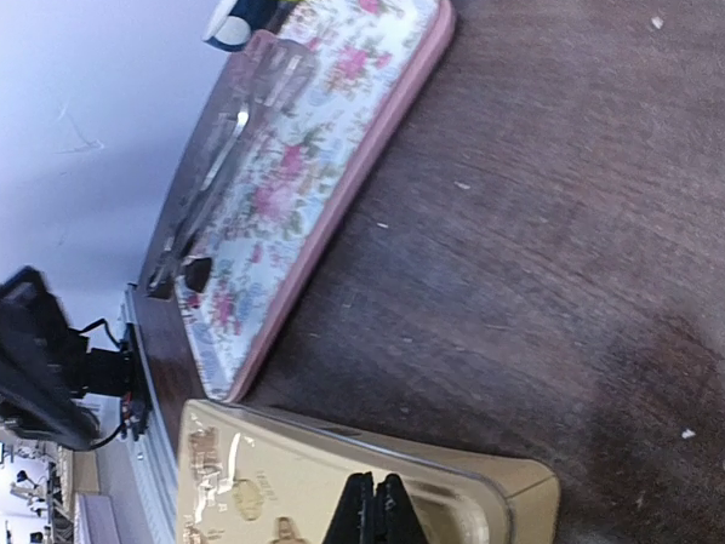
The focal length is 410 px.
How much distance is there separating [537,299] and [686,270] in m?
0.054

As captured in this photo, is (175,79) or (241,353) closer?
(241,353)

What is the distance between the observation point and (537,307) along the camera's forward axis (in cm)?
13.6

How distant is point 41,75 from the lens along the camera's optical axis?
1.459 ft

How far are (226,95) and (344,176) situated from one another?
0.373 meters

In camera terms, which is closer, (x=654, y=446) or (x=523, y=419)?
(x=654, y=446)

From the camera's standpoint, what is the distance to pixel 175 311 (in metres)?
0.416

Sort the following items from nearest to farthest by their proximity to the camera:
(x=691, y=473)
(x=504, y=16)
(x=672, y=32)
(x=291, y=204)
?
(x=691, y=473) < (x=672, y=32) < (x=504, y=16) < (x=291, y=204)

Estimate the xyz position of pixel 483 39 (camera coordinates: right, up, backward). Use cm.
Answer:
(6.2, 12.0, -18.2)

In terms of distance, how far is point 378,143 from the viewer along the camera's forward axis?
0.211m

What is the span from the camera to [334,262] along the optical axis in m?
0.227

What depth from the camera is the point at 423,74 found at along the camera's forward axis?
199 mm

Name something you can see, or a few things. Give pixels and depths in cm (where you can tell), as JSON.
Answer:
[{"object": "floral pink-rimmed tray", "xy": [337, 150]}, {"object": "metal utensil", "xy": [235, 121], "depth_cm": 30.0}, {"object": "chocolate", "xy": [197, 273], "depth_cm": 34.1}]

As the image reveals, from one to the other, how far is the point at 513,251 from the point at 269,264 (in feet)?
0.544

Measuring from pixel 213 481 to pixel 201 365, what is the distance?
13.1 centimetres

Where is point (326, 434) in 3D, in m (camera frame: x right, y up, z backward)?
(-0.013, -0.060, -0.144)

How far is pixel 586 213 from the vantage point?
5.07 inches

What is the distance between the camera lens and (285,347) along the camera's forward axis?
0.243 metres
